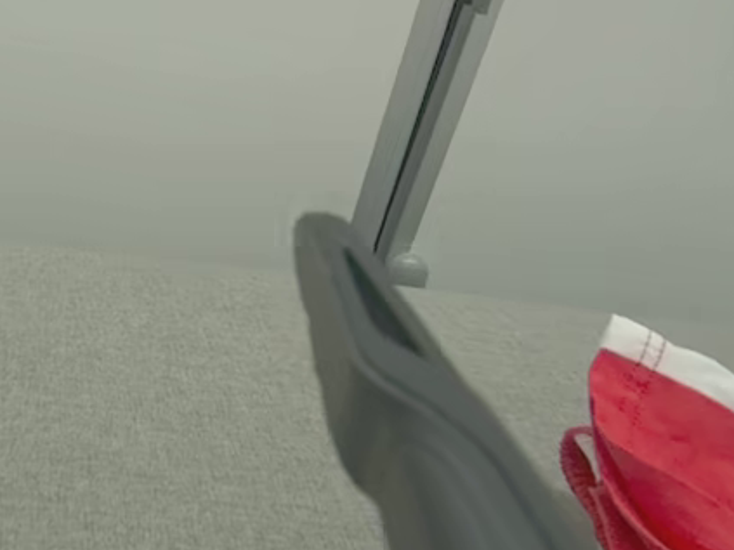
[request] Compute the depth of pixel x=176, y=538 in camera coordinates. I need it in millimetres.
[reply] 281 mm
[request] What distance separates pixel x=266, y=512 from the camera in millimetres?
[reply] 303 mm
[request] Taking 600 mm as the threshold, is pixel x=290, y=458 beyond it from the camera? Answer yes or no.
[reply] no
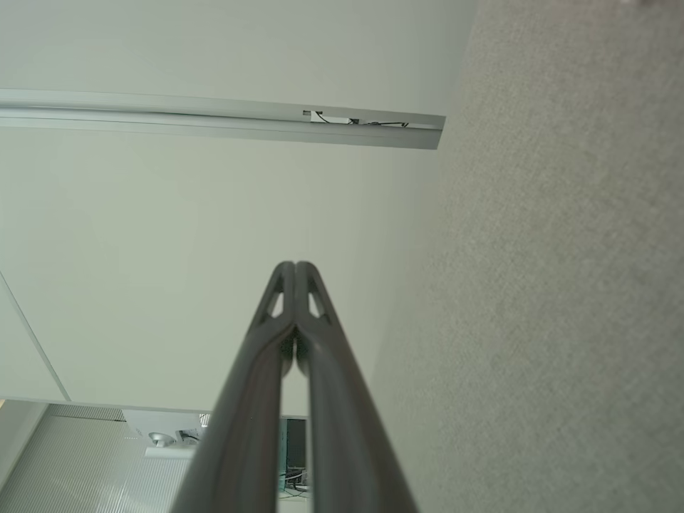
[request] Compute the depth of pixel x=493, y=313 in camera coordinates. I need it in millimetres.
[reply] 242 mm
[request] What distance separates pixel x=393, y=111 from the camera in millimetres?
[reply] 641 mm
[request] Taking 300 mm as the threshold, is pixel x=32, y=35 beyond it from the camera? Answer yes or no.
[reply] yes
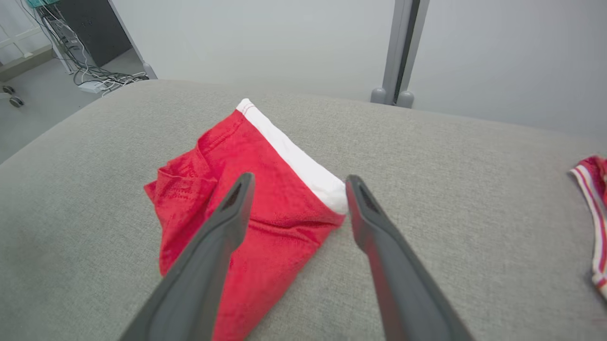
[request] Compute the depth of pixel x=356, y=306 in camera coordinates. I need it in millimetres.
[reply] 174 mm
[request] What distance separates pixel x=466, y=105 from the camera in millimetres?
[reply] 570 mm
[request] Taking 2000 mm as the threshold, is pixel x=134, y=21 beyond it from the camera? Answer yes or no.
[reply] no
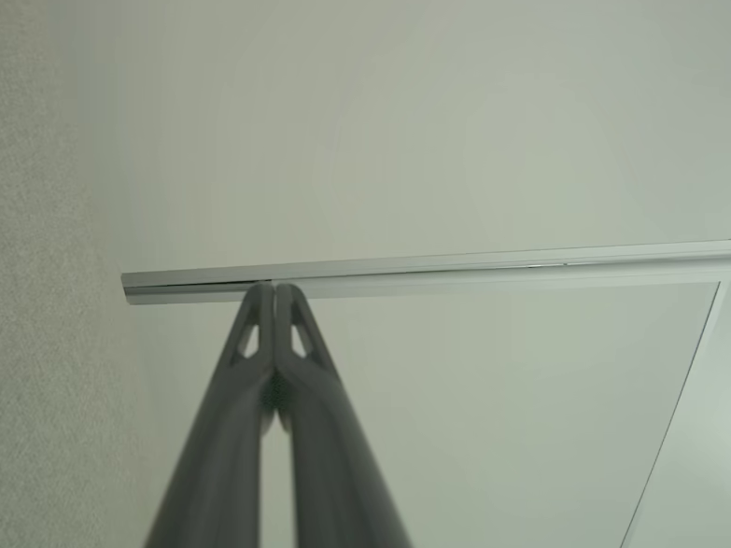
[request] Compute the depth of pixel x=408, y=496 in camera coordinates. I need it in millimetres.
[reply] 1005 mm
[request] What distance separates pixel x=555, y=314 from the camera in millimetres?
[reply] 857 mm
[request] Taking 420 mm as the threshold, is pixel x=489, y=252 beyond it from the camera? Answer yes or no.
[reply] yes
